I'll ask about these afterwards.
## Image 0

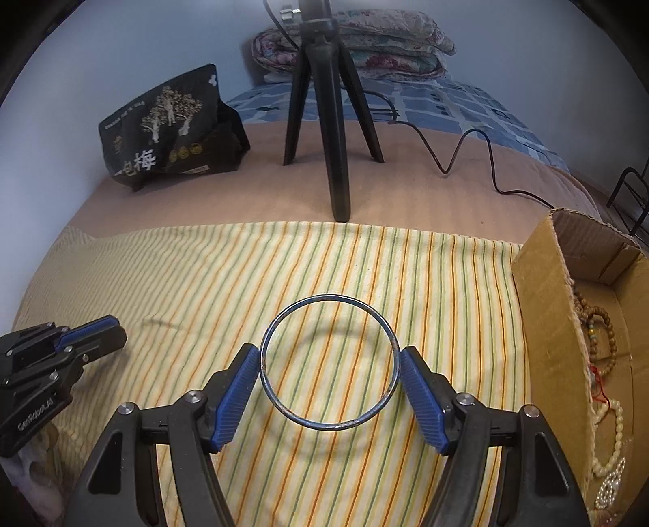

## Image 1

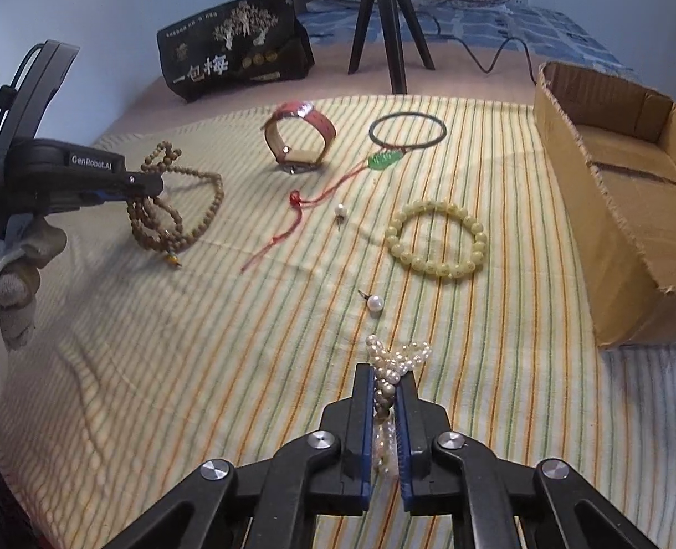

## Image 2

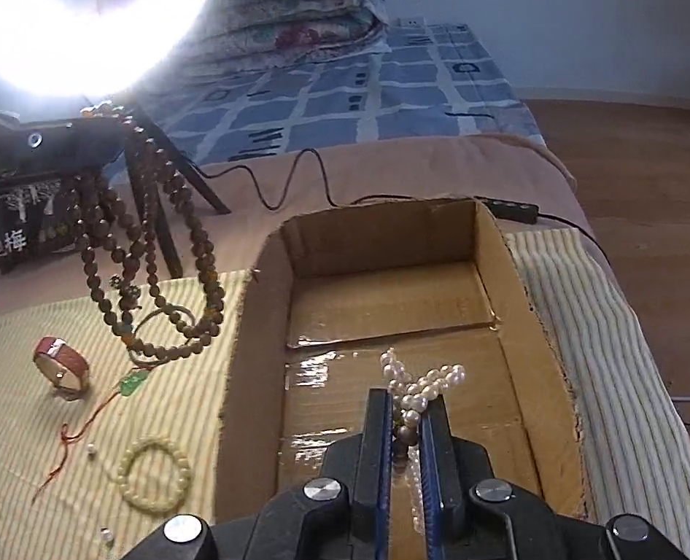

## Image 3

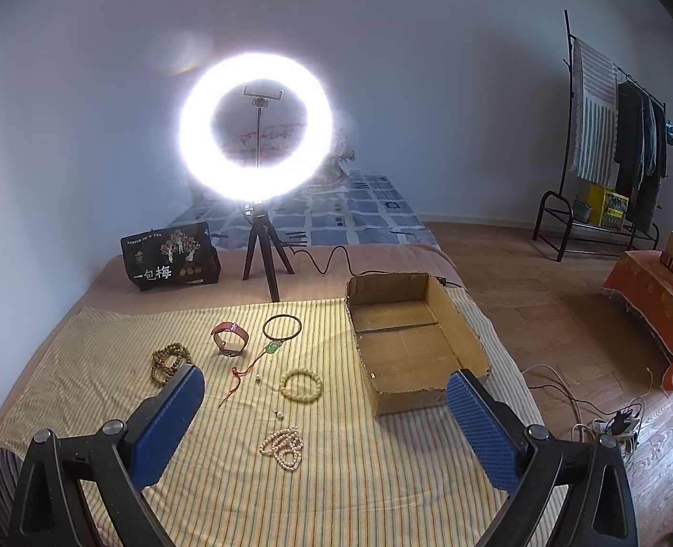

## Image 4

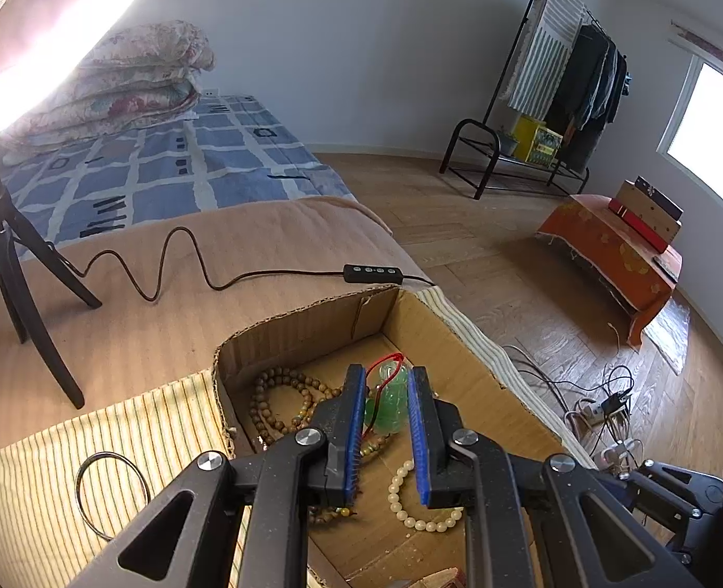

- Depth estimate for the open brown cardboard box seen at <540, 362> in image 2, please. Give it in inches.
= 9.2
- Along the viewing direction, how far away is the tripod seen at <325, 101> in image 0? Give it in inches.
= 6.2
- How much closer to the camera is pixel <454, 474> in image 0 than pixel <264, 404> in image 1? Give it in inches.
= 4.7
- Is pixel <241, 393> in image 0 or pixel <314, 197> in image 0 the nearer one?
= pixel <241, 393> in image 0
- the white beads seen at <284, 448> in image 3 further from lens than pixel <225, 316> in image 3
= Nope.
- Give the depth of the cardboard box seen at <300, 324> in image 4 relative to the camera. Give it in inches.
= 9.2
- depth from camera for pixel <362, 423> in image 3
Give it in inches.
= 13.7
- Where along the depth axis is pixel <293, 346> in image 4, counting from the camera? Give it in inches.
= 9.5
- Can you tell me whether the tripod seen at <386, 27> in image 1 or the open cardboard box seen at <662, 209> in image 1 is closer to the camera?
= open cardboard box
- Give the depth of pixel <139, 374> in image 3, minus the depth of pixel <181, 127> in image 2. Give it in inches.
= -17.5
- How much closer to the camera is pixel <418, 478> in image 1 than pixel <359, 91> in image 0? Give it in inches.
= 4.9
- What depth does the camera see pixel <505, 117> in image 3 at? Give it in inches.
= 59.6
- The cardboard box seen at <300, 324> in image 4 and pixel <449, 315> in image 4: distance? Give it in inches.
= 7.5
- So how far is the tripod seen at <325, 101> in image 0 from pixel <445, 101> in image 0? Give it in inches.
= 24.3
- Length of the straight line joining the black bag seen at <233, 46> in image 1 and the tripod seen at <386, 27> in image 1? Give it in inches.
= 9.0
